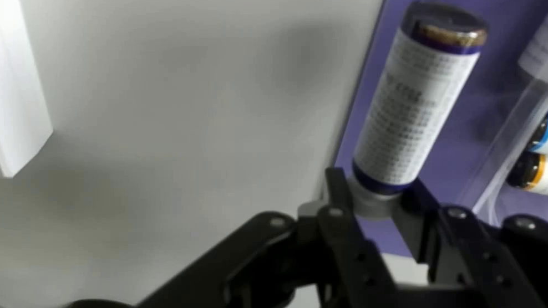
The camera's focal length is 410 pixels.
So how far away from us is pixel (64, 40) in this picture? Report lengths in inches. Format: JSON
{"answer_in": 7.9}

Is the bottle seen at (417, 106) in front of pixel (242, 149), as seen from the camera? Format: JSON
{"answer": true}

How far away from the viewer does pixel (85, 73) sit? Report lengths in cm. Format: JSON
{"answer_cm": 21.1}

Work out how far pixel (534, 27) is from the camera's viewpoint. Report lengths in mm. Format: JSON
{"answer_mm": 166}

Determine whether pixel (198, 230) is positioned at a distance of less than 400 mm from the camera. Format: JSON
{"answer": true}

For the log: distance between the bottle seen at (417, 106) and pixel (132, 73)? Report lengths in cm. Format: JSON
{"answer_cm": 14.5}

